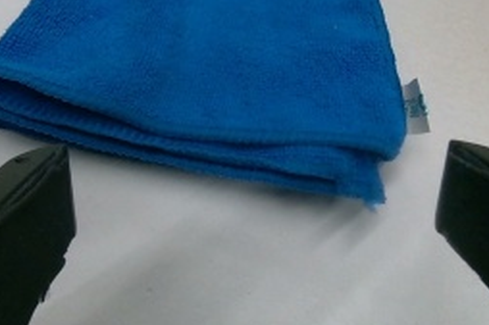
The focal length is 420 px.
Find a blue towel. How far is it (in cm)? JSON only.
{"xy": [193, 54], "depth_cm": 17.2}
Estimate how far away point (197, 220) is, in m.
0.144
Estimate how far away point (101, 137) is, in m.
0.155
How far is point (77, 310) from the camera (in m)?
0.124
